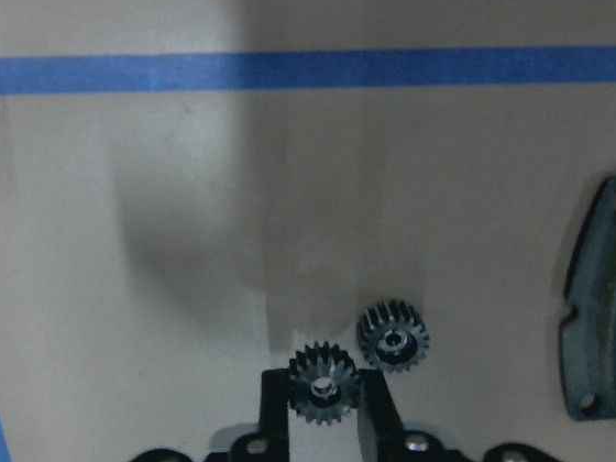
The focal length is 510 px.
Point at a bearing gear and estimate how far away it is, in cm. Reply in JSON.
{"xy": [325, 376], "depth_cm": 15.3}
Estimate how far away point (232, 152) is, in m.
0.15
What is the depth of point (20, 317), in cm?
16.6
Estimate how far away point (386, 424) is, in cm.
12.4
